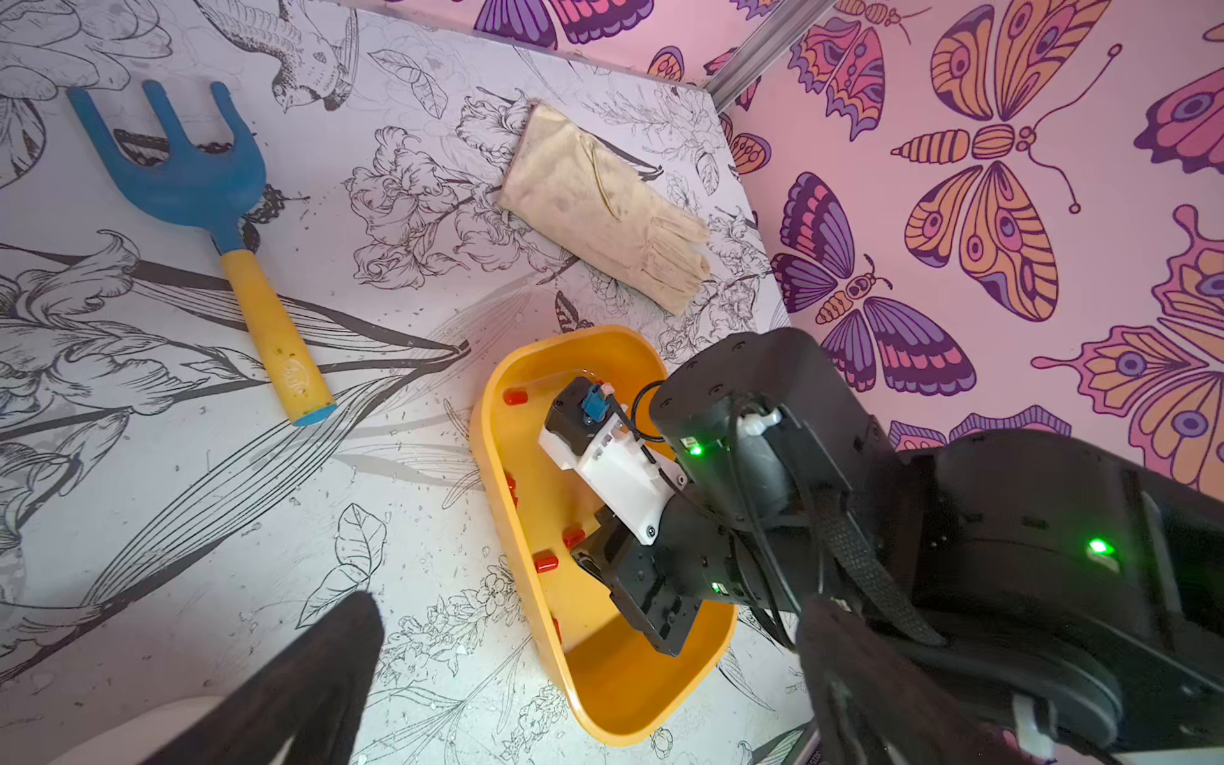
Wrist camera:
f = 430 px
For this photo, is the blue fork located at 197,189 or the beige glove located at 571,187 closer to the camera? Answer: the blue fork
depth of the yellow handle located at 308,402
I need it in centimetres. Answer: ~24.9 centimetres
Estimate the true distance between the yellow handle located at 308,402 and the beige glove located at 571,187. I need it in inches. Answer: ~11.8 inches
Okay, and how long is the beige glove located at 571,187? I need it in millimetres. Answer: ~238 millimetres
